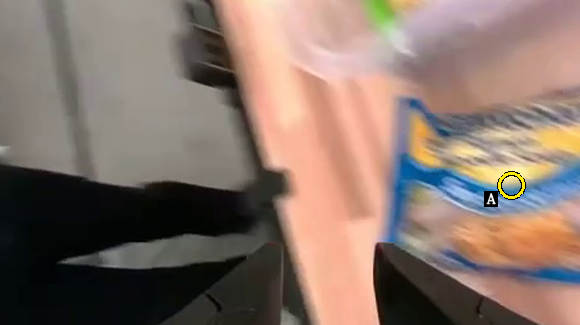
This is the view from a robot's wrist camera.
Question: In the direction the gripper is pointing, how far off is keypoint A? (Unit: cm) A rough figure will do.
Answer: 14 centimeters

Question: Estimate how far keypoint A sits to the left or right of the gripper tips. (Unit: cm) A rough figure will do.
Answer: right by 12 centimeters

